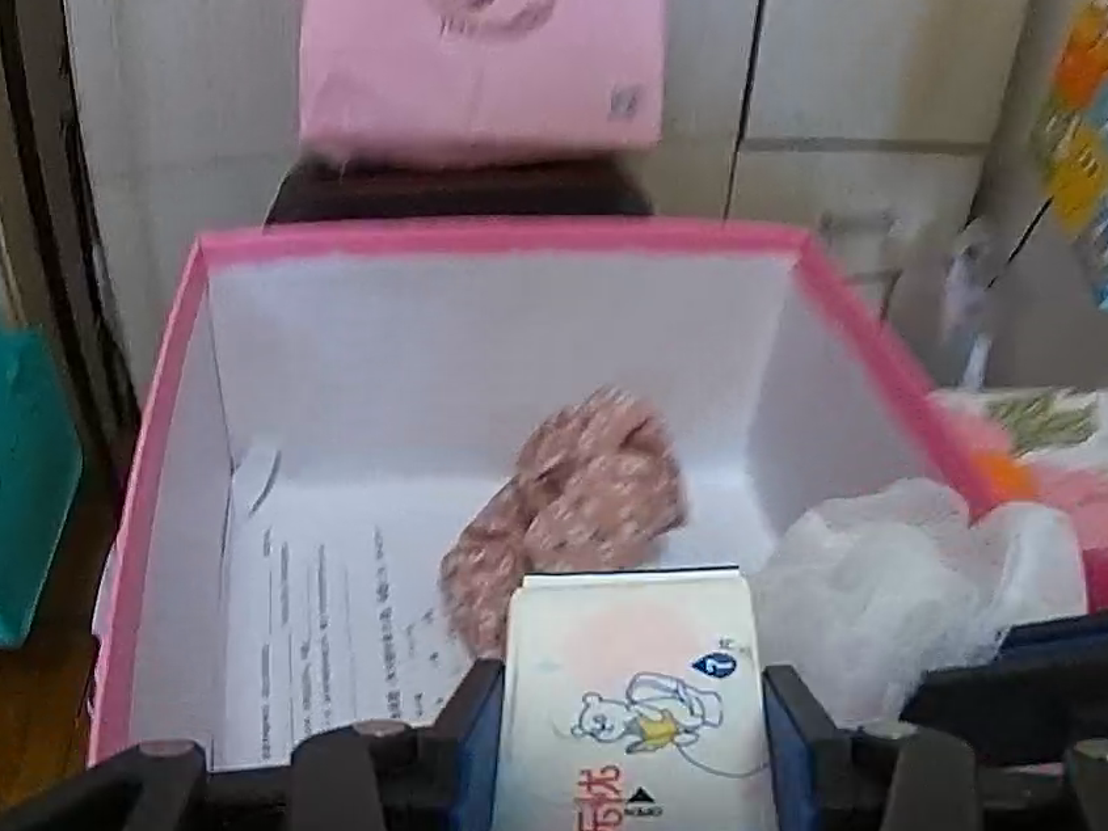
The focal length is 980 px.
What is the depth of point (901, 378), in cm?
27.7
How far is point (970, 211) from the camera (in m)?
1.187
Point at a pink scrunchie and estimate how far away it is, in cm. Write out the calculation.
Location: (595, 492)
Endpoints: (442, 591), (669, 441)
Size in the image = sqrt((669 - 442)^2 + (591 - 441)^2) = 272 px
Real size: about 8.5 cm
Depth = focal length * real size / size in the image = 980 * 8.5 / 272 = 30.6 cm
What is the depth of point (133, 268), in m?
0.943
